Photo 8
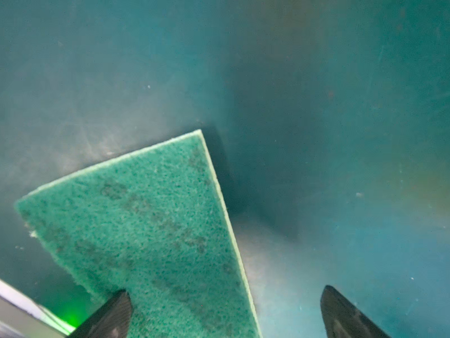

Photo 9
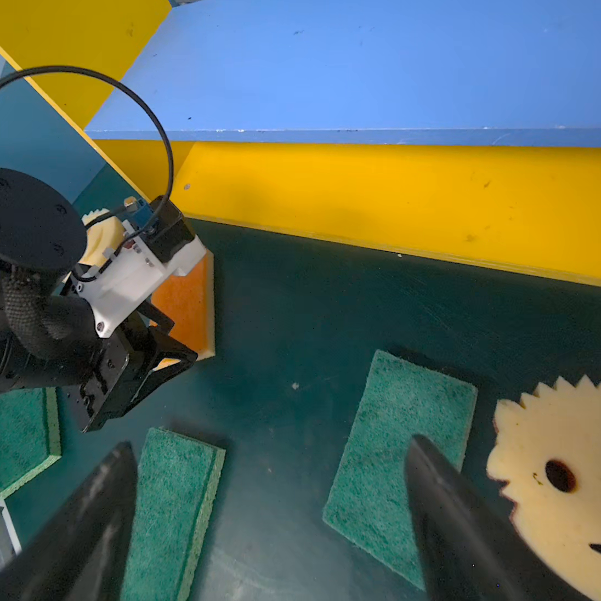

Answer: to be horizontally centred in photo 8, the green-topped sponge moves right.
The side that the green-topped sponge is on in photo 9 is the right.
